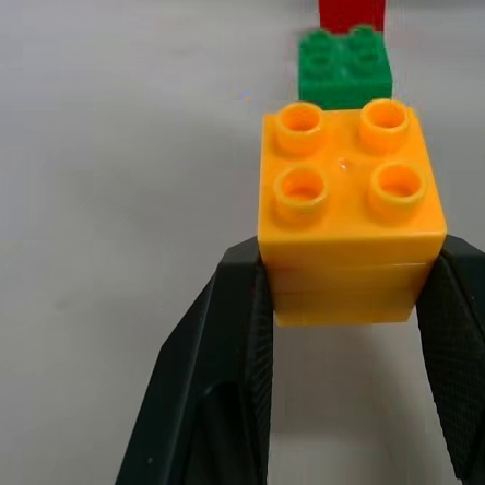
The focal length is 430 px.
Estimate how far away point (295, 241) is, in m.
0.07
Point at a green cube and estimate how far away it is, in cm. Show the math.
Position in the image: (344, 74)
Edge pixels: (298, 67), (389, 67)
Size in the image = 389 − 298 = 91 px
Actual size ≈ 3.2 cm
Distance = focal length × actual size / size in the image = 430 × 3.2 / 91 = 15.1 cm
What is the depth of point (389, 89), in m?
0.15
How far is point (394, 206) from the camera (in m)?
0.07
